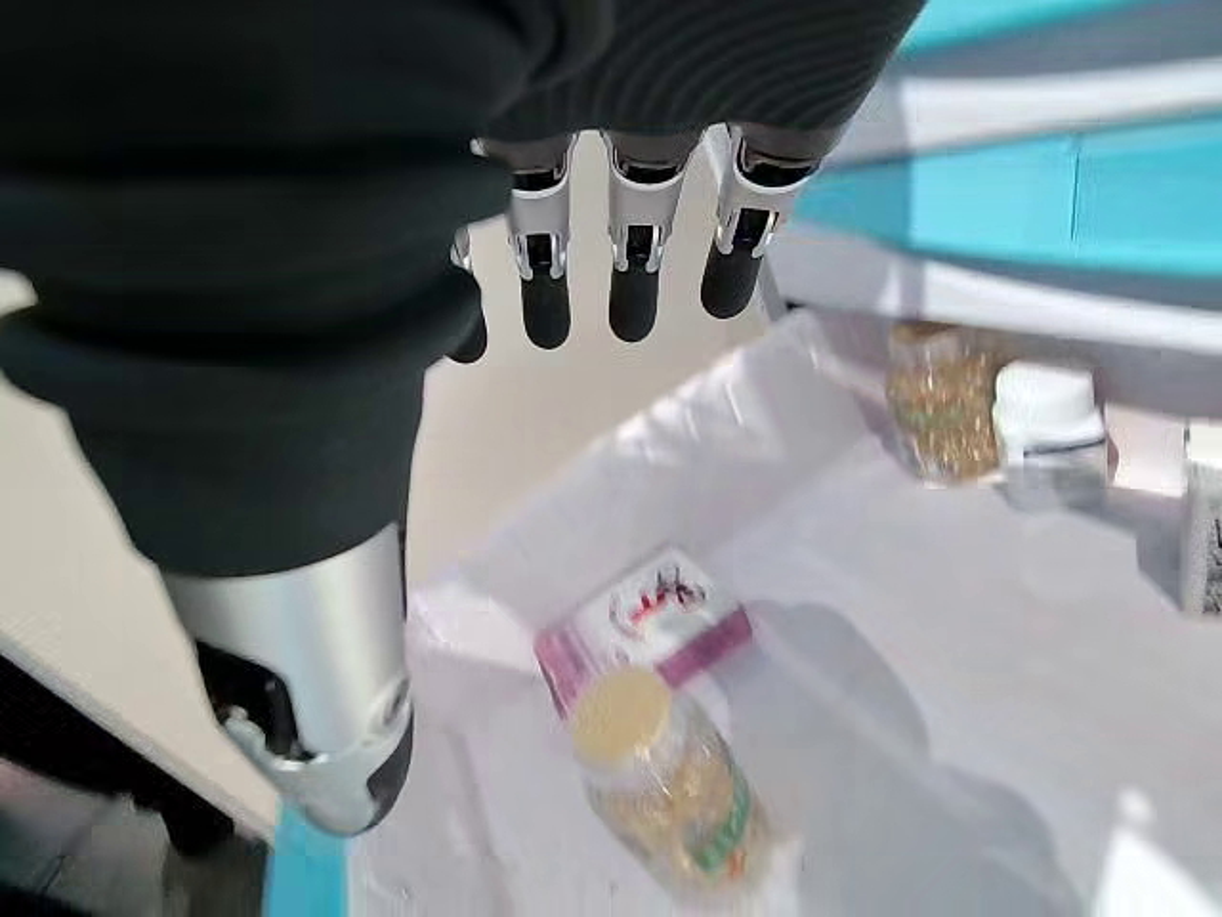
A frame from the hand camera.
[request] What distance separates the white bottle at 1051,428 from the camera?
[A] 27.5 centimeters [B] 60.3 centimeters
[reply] A
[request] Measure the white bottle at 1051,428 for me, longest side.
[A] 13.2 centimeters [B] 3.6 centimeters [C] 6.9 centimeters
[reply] C
